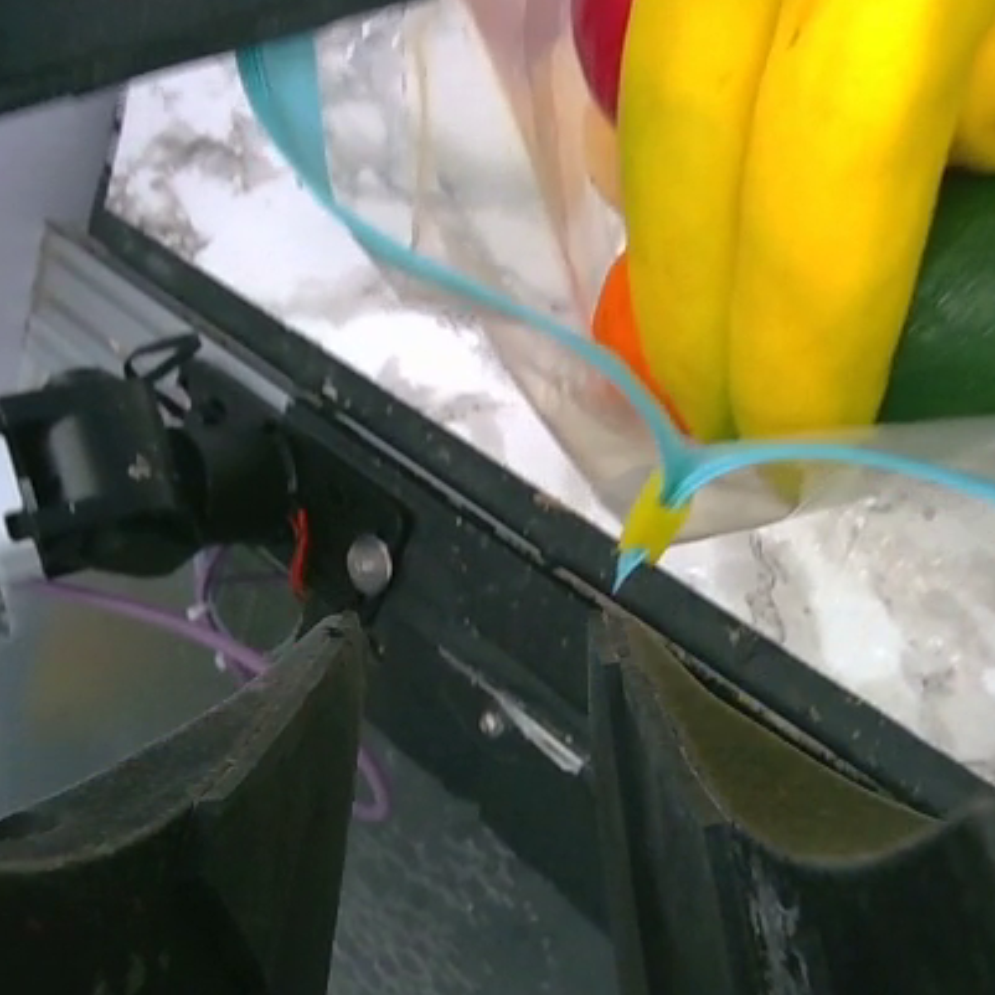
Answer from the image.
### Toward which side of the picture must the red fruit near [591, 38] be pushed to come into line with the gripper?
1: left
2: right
1

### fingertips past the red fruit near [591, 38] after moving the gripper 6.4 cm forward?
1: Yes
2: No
2

